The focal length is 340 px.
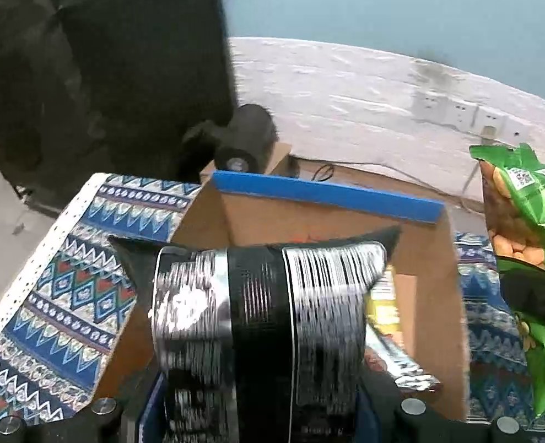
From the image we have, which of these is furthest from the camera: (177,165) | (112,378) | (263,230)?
(177,165)

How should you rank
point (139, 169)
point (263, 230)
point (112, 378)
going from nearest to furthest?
point (112, 378) → point (263, 230) → point (139, 169)

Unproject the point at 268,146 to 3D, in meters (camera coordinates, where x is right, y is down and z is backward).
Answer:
(-0.011, -0.210, -0.930)

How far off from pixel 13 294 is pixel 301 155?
2.860ft

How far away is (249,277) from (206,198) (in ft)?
0.797

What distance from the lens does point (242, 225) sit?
1.195ft

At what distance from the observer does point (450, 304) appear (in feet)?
0.728

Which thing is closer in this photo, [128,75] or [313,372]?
[313,372]

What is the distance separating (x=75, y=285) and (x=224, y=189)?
0.229 meters

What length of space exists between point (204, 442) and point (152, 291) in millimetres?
44

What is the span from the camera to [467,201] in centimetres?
90.5

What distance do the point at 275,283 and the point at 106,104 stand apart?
0.586 m

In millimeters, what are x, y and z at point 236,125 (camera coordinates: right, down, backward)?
(-93, -257, -878)

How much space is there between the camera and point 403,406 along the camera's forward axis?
0.236 ft

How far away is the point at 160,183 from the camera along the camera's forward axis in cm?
46.5

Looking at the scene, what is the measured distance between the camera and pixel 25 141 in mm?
559

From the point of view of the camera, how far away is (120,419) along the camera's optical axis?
0.066m

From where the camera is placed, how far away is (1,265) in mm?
882

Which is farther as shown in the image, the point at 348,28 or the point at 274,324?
the point at 348,28

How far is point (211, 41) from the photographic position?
2.482ft

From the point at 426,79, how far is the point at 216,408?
860 mm

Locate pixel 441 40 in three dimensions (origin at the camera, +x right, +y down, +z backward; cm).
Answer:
(39.6, -43.2, -64.0)

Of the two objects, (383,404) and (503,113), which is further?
(503,113)
